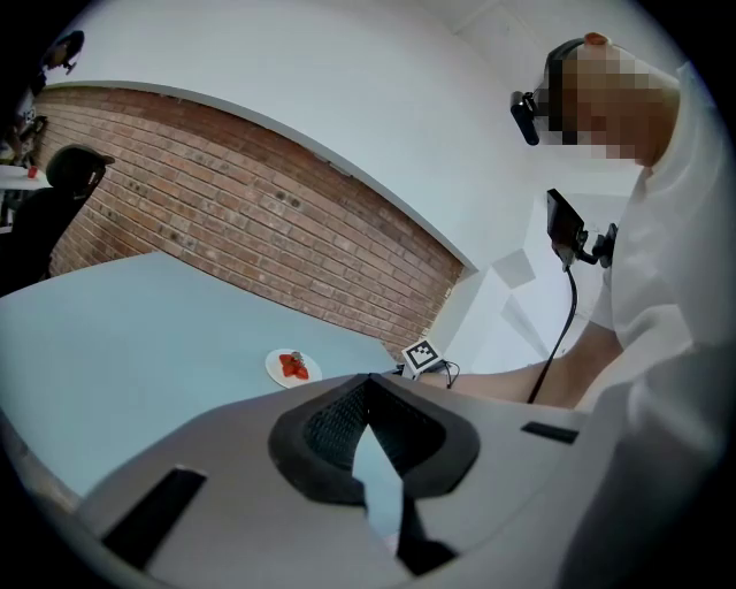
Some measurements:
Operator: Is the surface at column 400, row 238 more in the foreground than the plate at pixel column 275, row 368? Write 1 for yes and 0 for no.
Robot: 0
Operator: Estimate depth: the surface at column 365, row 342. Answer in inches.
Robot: 34.2 inches.
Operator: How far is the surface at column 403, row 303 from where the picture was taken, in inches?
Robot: 39.6 inches.
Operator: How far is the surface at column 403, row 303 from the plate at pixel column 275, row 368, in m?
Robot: 0.774 metres.
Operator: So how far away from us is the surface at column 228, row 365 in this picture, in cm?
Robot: 30.9 centimetres.
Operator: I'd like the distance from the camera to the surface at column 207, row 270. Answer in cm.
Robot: 59.5 centimetres.
